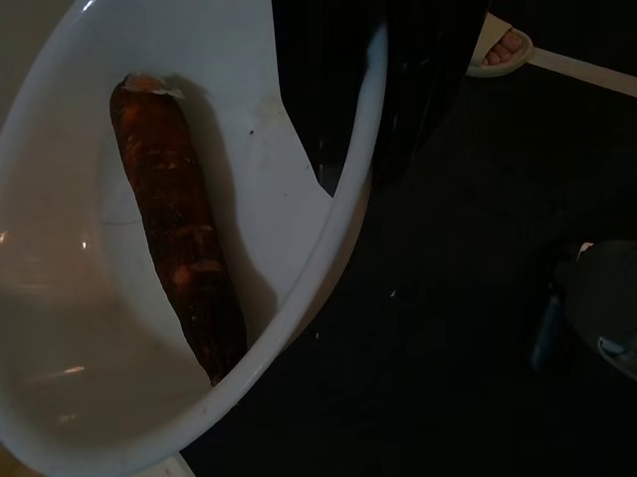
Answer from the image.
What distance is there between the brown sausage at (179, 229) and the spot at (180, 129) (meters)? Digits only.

0.043

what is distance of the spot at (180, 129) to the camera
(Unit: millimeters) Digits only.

145

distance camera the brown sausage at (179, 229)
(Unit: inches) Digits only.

5.0

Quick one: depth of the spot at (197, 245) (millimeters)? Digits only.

125

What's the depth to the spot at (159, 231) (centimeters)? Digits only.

12.8

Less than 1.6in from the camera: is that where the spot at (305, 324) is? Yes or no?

no

